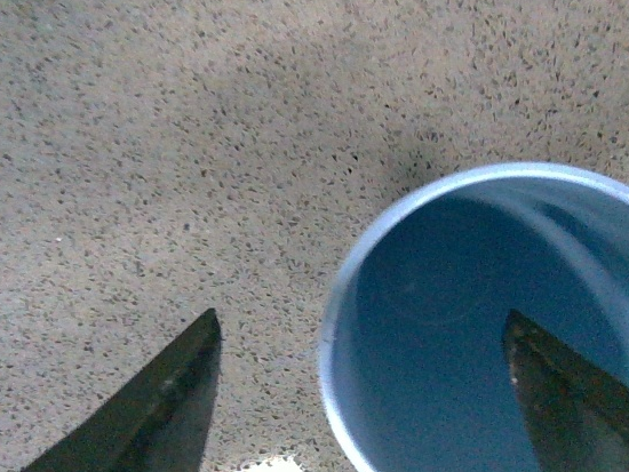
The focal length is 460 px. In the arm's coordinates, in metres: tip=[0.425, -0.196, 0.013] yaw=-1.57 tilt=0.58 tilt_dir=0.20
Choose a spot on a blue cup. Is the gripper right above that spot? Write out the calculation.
Blue cup: pixel (560, 245)
Going straight down, the gripper lands at: (352, 325)
Offset right in the image ≈ 0.065 m
Offset up in the image ≈ 0.020 m
Image right, in the arm's axes = (cos(yaw), sin(yaw)) = (cos(-1.57), sin(-1.57)) = (0.001, -1.000)
Image up, in the arm's axes = (-sin(yaw), cos(yaw)) = (1.000, 0.001)
Move = offset right * image right + offset up * image up = 0.065 * (0.001, -1.000) + 0.020 * (1.000, 0.001) = (0.020, -0.065) m
Goal = tip + move = (0.425, -0.196) + (0.020, -0.065) = (0.445, -0.261) m
Length of the move = sqrt(0.020^2 + (-0.065)^2) = 0.068 m
Lined up (within 0.02 m)? 0.068 >= 0.02, so no
